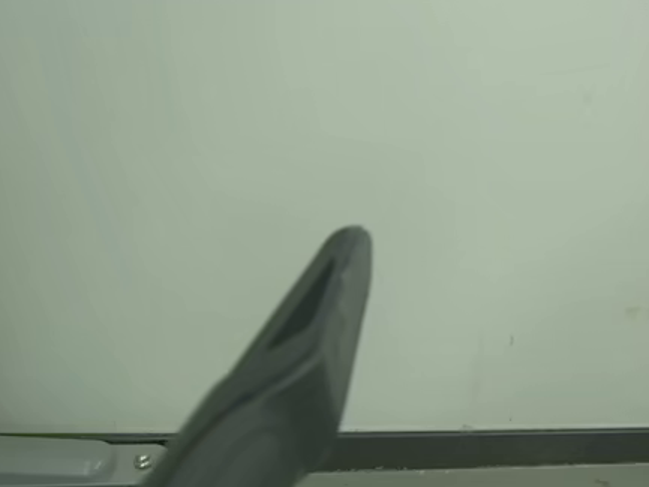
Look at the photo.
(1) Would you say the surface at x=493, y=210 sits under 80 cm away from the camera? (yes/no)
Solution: Yes.
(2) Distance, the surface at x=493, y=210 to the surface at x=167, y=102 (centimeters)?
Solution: 27 cm.
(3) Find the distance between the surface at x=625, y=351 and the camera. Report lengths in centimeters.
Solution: 70 cm.
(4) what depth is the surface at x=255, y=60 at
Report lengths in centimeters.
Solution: 56 cm.
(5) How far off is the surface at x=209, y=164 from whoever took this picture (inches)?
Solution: 24 in.
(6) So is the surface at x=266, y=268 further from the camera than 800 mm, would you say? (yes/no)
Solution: No.
